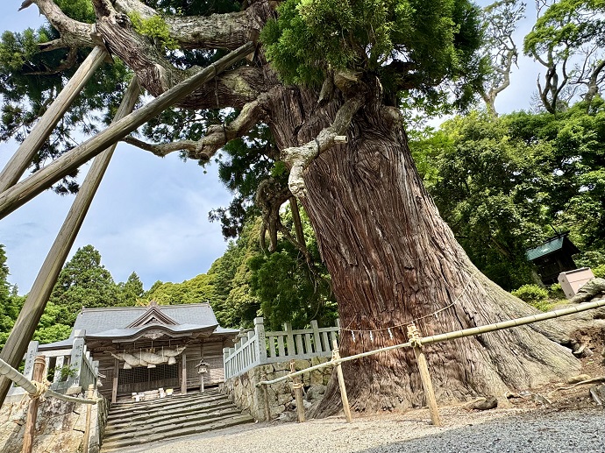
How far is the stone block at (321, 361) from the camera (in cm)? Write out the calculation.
Edges: (311, 363), (330, 358)
Actual size ≈ 35.2 cm
Size in the image = sqrt((330 - 311)^2 + (363 - 358)^2) = 20 px
Focal length ≈ 340 px
Distance = focal length * actual size / size in the image = 340 * 35.2 / 20 = 598.4 cm
